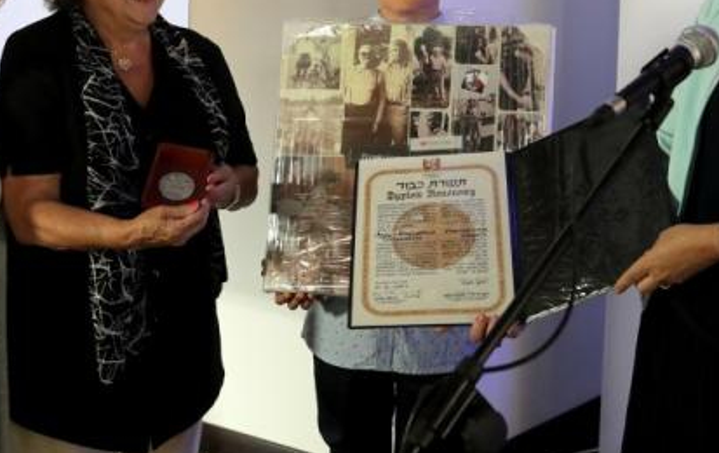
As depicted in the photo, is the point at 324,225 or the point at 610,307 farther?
the point at 610,307

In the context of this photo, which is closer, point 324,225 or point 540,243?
point 540,243

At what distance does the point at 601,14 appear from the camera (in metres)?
3.90

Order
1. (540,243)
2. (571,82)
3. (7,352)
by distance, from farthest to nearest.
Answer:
1. (571,82)
2. (7,352)
3. (540,243)

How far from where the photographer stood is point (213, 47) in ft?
6.85

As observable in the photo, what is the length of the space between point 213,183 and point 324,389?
59 centimetres

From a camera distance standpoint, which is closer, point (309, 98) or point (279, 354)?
point (309, 98)

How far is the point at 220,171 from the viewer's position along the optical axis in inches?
76.9

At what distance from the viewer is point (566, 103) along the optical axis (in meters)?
3.80

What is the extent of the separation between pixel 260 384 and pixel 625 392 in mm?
1187

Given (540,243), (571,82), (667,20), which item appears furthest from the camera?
(571,82)

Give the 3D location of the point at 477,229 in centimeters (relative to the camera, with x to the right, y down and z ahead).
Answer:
(18, 0, 162)

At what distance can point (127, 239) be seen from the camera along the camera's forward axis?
1752 mm

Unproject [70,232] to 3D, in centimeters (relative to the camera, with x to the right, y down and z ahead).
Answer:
(-48, 1, 177)

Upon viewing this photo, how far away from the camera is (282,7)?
132 inches

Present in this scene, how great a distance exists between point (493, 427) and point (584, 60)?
109 inches

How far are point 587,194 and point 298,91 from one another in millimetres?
810

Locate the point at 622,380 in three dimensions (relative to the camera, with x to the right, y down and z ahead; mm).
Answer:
(821, 480, 3341)

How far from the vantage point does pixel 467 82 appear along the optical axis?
79.1 inches

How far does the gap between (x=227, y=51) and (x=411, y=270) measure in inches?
79.5

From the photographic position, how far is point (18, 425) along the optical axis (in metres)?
1.96

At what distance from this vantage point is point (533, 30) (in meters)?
2.04

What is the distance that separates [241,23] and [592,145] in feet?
7.09
